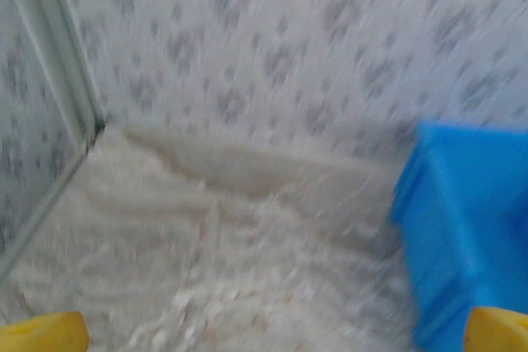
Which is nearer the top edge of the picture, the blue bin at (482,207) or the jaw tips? The blue bin at (482,207).
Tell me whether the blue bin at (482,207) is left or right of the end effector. Right.
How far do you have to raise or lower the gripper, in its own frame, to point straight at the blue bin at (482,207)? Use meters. 0.128 m down.
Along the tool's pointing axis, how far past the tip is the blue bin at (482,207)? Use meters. 0.306 m.
